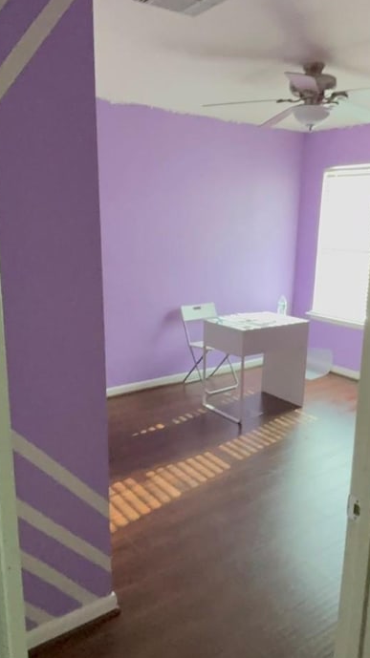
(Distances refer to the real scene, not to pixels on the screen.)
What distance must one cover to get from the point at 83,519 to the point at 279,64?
2.74 m

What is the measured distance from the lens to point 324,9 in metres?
2.29

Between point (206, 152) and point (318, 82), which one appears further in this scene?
point (206, 152)

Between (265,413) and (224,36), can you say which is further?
(265,413)

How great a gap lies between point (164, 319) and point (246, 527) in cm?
249

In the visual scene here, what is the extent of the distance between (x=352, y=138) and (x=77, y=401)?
14.4 ft

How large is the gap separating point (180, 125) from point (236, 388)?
7.92 feet

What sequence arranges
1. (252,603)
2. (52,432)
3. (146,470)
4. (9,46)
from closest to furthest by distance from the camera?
(9,46), (52,432), (252,603), (146,470)

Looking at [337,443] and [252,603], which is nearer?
[252,603]

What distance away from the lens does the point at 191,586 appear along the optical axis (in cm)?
228

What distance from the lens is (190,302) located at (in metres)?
5.04

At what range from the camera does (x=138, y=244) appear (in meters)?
4.54

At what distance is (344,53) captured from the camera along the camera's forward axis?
294cm

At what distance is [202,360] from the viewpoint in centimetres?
510

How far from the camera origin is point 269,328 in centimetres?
405

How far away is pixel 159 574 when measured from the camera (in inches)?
93.0

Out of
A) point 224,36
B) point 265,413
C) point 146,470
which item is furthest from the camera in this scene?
point 265,413

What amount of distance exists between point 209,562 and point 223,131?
3886 mm

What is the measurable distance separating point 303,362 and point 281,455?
1.06m

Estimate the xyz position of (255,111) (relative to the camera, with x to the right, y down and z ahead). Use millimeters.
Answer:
(602, -1835, 4432)

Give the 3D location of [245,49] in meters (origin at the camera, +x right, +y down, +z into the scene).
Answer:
(0.33, -1.50, 2.82)

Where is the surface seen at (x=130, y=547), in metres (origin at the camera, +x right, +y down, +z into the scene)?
(-0.27, 1.08, 2.56)

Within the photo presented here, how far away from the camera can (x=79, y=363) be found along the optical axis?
6.13 ft
